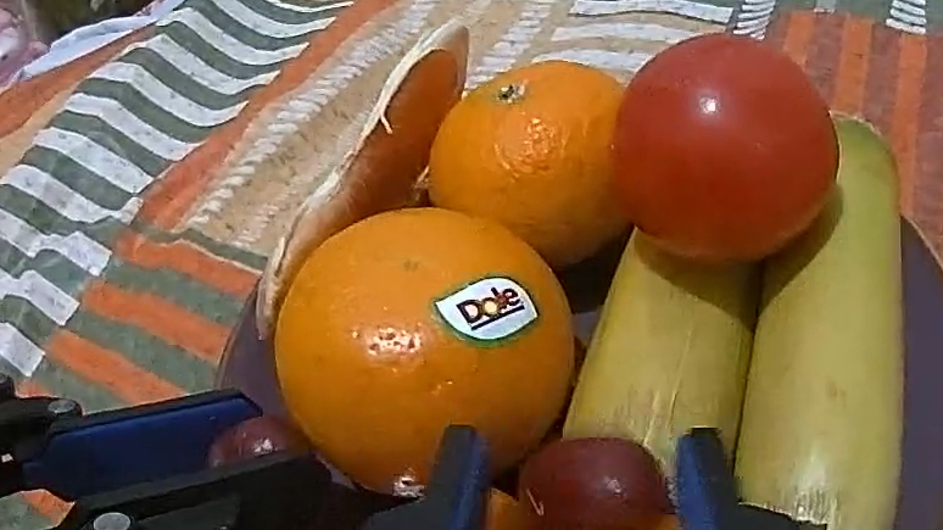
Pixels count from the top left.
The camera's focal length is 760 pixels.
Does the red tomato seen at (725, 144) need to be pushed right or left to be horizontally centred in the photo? left
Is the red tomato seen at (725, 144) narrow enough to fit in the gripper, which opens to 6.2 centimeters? yes
